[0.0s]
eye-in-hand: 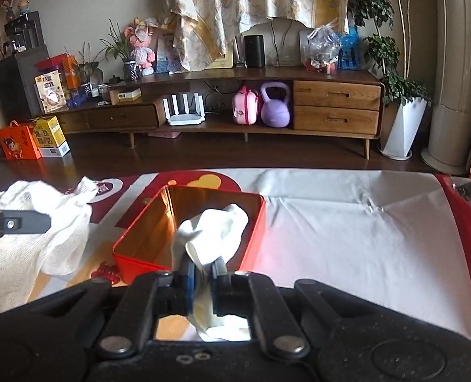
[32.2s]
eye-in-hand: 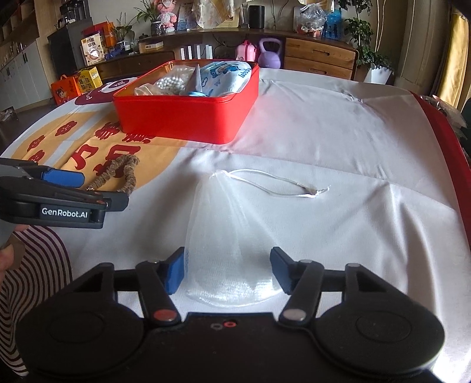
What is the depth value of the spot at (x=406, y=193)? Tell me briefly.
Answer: 193 mm, roughly.
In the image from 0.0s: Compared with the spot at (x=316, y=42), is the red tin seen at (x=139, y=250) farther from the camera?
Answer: No.
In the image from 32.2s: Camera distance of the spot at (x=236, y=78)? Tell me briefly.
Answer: Depth: 221 mm.
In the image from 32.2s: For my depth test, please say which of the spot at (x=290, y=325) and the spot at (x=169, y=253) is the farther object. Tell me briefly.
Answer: The spot at (x=169, y=253) is the farther one.
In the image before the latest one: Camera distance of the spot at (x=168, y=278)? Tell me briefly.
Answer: That's 97 mm.
